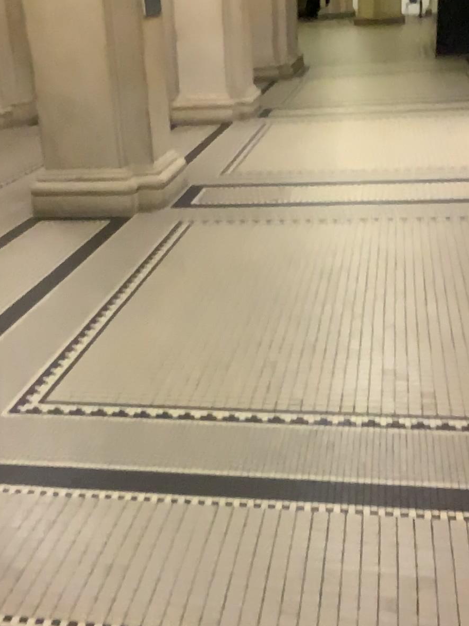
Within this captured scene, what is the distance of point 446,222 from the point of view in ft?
16.1

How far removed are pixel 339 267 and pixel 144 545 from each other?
2.40 m

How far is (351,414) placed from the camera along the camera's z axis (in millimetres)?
2833

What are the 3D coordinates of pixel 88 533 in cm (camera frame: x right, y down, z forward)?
(-39, 59, 225)

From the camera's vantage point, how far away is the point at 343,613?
75.2 inches

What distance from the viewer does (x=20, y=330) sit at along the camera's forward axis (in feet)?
12.1

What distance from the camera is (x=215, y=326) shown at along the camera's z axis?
3613mm

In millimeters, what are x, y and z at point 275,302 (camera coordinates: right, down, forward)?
(185, -45, 3856)

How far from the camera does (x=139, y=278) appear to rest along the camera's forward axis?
4258 mm

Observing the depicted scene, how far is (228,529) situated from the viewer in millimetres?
2246

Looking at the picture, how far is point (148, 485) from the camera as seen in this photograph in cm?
247

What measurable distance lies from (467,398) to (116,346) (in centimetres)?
139

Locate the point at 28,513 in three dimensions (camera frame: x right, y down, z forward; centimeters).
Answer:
(-58, 56, 236)

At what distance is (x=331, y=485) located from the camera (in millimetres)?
2424
